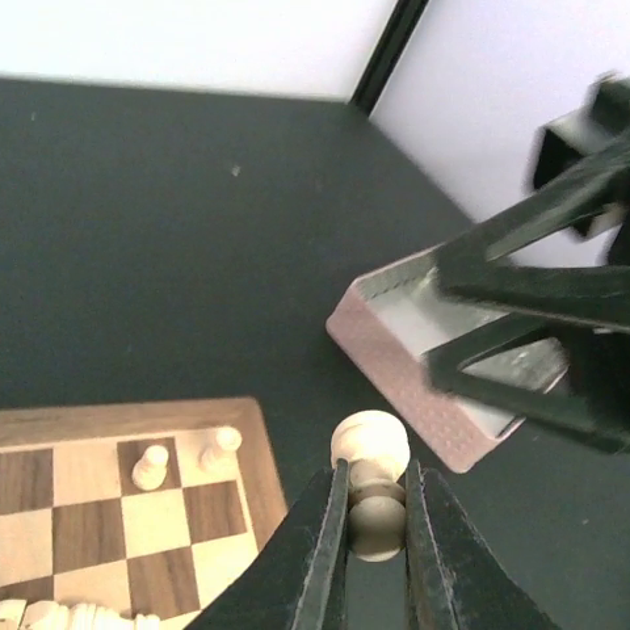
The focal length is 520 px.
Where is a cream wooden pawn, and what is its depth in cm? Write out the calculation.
Position in the image: (372, 440)
Endpoints: (370, 411), (370, 561)
Span in pixels = 561 - 411 = 150 px
Physical span ≈ 2.9 cm
Depth = focal length * physical span / span in pixels = 520 * 2.9 / 150 = 10.1 cm
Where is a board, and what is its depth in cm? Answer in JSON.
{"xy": [68, 534], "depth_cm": 23.6}
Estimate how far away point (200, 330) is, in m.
0.379
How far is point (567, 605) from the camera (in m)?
0.370
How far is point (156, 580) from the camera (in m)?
0.240
